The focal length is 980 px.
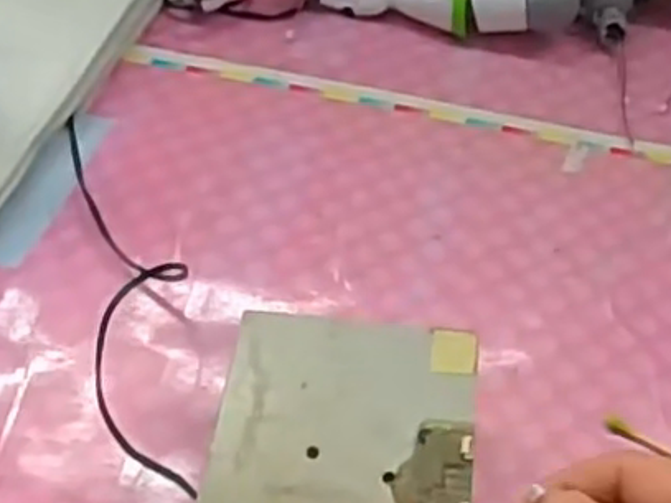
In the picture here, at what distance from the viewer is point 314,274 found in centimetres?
45.9

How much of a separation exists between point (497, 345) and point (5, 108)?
254 mm

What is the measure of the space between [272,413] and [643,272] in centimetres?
20.7

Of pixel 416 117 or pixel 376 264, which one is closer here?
pixel 376 264

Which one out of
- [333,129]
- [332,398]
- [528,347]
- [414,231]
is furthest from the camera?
[333,129]

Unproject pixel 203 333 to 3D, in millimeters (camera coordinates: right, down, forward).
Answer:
(-57, 36, 439)

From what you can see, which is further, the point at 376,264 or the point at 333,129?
the point at 333,129

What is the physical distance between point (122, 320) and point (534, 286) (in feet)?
0.608

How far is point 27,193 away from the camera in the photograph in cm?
49.5

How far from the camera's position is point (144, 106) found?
541 millimetres

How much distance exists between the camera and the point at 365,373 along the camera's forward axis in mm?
365

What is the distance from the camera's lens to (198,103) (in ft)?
1.778

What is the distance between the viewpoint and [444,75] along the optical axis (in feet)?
1.836

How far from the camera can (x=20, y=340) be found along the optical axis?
0.438m

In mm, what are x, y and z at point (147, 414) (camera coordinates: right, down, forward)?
(-76, 67, 415)

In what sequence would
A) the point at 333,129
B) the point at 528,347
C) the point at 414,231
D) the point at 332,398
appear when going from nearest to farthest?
the point at 332,398 < the point at 528,347 < the point at 414,231 < the point at 333,129

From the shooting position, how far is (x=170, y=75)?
22.09 inches

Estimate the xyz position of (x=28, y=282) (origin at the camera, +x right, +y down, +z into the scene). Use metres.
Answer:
(-0.136, 0.014, 0.459)

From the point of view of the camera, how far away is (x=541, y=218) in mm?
485

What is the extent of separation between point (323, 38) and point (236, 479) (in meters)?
0.316

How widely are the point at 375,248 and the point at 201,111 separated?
0.133m

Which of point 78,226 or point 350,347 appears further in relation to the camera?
point 78,226

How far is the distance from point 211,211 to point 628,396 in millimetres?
216
